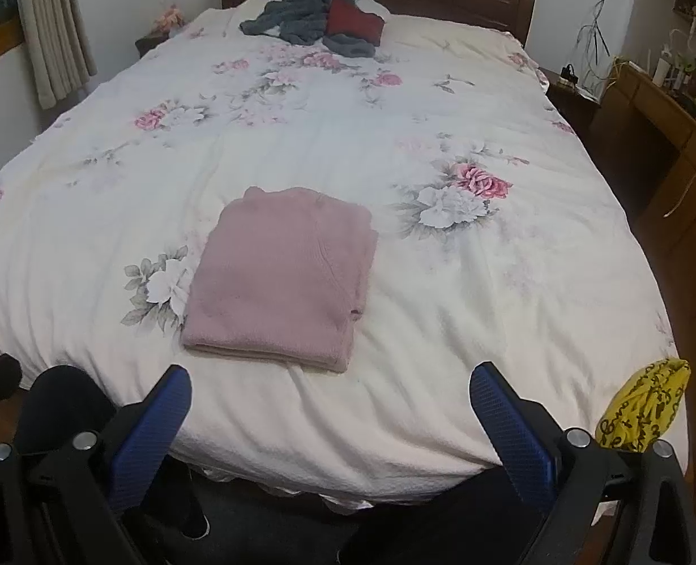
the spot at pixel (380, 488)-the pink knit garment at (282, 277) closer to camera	The spot at pixel (380, 488).
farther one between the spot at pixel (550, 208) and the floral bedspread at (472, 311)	The spot at pixel (550, 208).
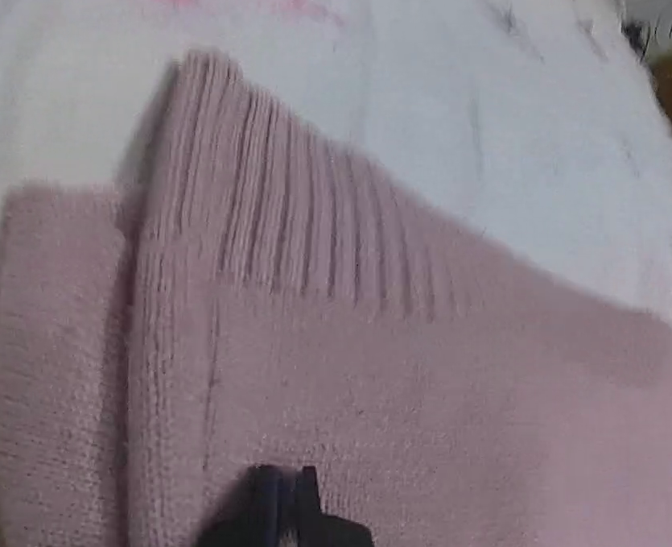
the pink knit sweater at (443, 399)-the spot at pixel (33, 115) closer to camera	The spot at pixel (33, 115).
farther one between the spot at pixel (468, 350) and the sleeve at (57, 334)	The spot at pixel (468, 350).
